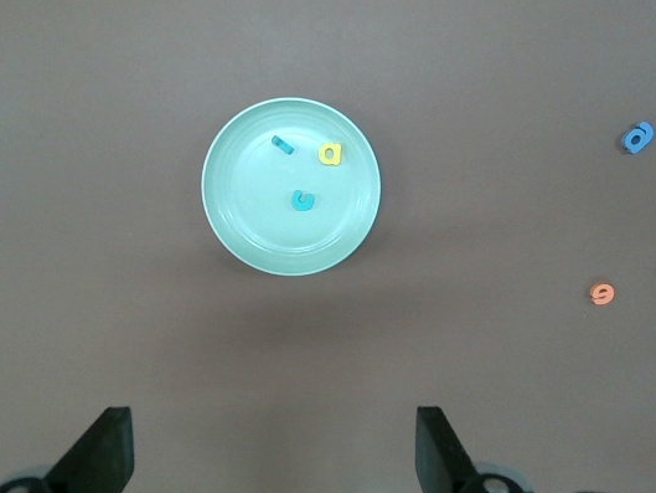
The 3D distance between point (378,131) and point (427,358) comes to 0.285 m.
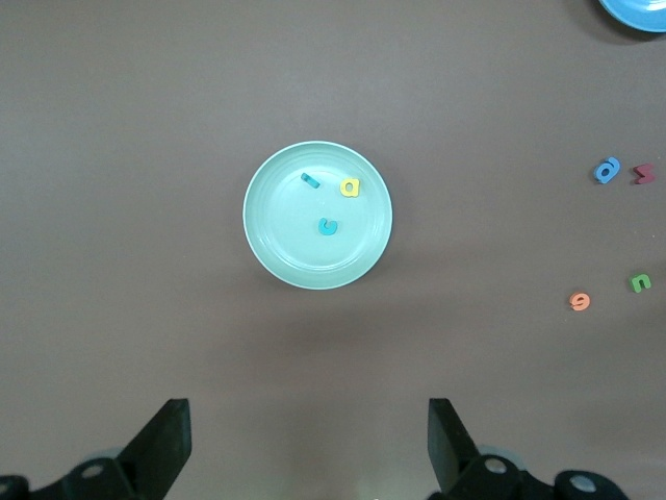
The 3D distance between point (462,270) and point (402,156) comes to 0.181 m.
